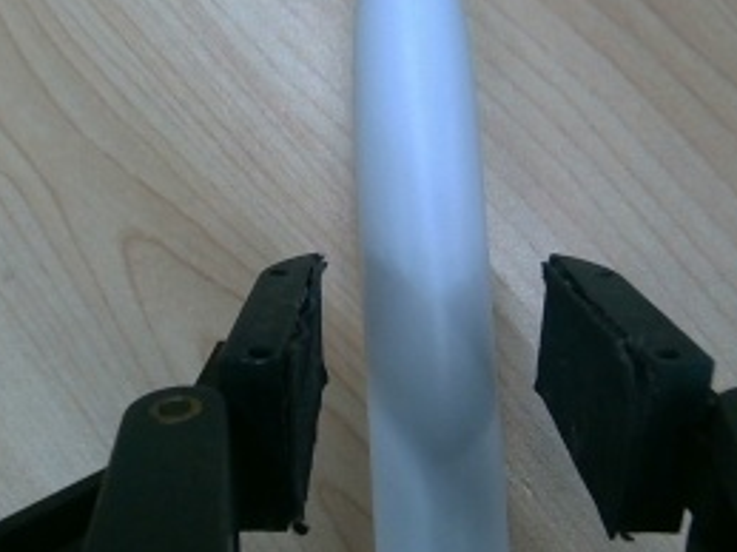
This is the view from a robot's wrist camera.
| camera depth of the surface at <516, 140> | 0.13 m |
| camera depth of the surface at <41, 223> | 0.13 m |
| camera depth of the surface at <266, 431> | 0.07 m |
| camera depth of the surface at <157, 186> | 0.13 m |
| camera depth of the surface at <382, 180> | 0.12 m |
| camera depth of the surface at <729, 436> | 0.06 m |
